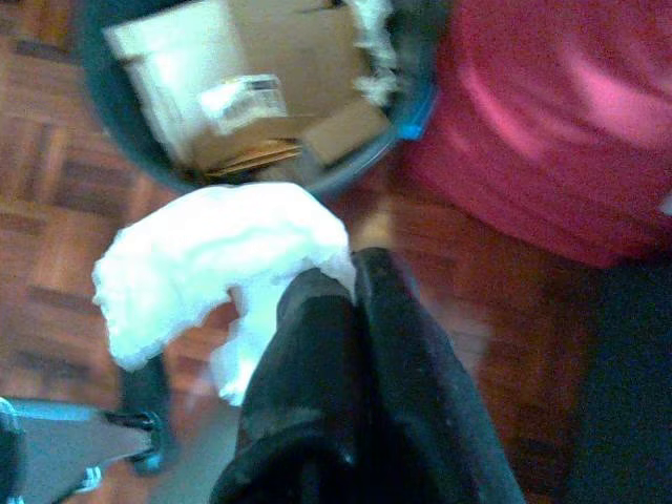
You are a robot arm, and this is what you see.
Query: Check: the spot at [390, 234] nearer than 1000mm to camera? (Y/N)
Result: Y
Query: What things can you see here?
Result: I can see a dark gripper, a soft white item, a round bin with cardboard in it, a large pinkish-red object, part of a grey and black object, and a wooden floor.
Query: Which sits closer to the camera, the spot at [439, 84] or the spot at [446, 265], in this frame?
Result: the spot at [439, 84]
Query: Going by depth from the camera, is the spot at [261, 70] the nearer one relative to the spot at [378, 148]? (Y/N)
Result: N
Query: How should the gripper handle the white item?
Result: It looks soft and floppy, so keep the jaws closed on it and move it smoothly so that the loose parts don't snag.
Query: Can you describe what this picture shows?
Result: A dark gripper is holding a crumpled white item above a wooden parquet floor, near a round dark bin filled with cardboard and other waste.
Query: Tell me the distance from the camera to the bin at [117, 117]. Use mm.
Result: 366mm
